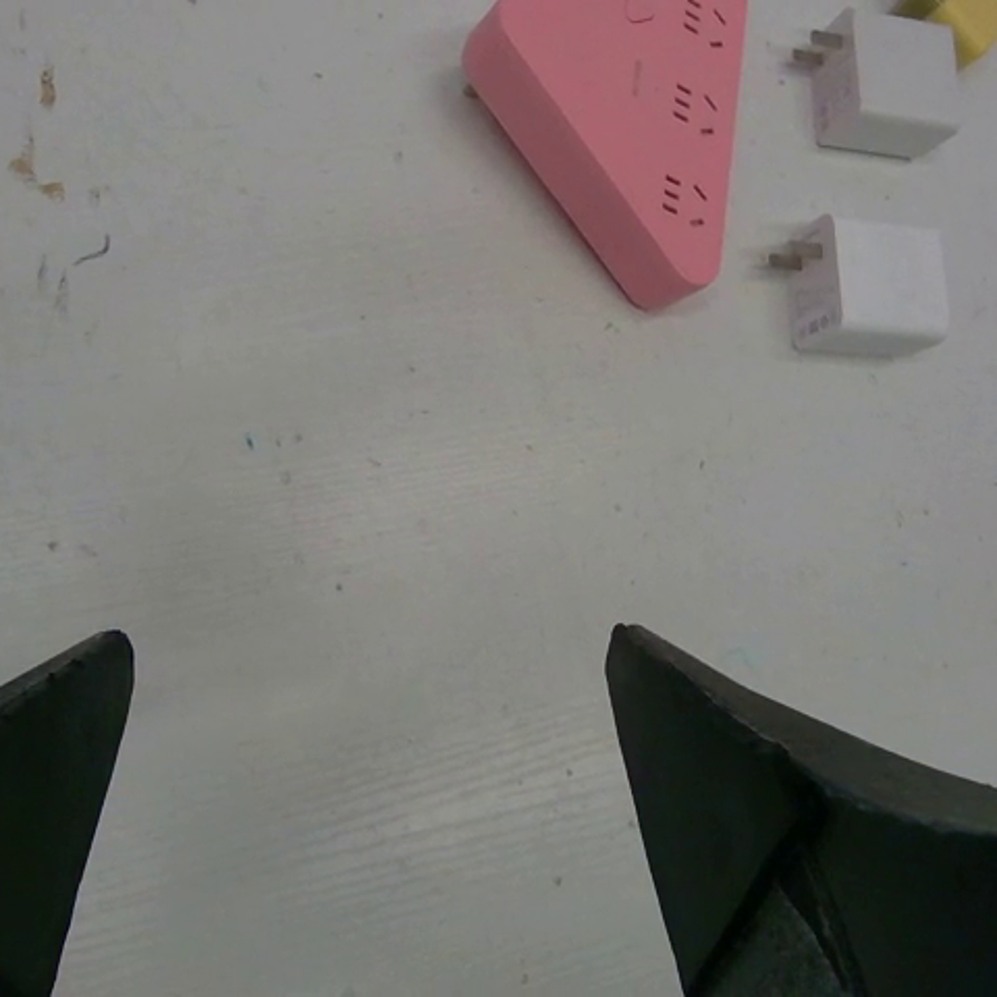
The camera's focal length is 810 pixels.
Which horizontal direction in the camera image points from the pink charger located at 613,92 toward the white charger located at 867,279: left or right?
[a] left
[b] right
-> b
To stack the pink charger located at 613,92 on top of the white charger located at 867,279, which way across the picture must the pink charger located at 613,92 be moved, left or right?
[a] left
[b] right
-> b
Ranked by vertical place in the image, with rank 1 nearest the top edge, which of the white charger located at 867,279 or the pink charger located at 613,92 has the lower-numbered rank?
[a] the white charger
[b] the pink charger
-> b
